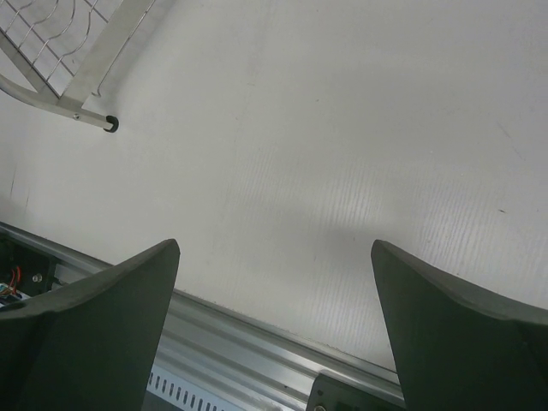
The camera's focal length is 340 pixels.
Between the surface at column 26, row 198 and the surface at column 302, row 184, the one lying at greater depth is the surface at column 26, row 198.
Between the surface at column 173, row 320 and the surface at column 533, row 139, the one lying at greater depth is the surface at column 173, row 320.
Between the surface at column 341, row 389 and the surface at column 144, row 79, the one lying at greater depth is the surface at column 144, row 79.
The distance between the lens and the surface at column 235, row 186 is 0.40 m.
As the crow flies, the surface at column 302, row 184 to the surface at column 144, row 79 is 0.27 m.
